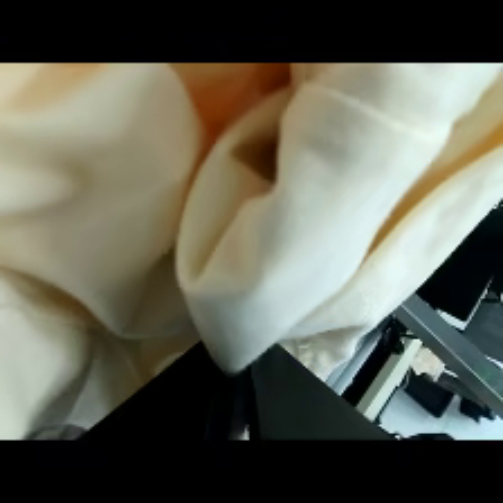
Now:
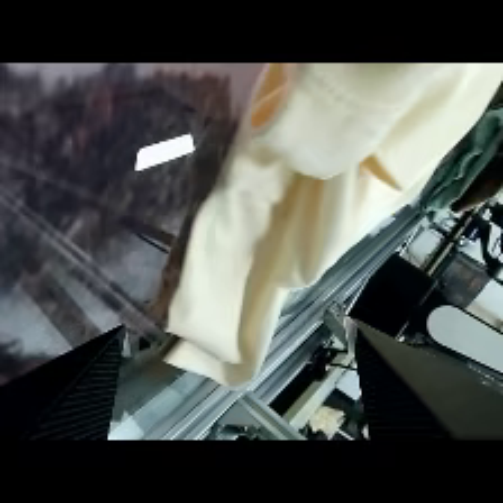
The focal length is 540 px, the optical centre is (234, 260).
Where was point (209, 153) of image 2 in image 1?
moved
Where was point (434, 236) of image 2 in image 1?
out of view
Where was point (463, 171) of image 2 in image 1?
out of view
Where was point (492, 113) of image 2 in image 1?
out of view
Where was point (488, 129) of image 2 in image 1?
out of view
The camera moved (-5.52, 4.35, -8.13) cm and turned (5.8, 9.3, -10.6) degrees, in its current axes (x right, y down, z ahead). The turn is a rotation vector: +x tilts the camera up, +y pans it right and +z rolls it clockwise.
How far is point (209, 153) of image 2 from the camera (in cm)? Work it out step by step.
In image 1: it moved, so can't triangulate
Depth by eye ≈ 23.8 cm
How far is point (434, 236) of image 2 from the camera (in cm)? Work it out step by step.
In image 1: out of view, so can't triangulate
Depth by eye ≈ 295.8 cm
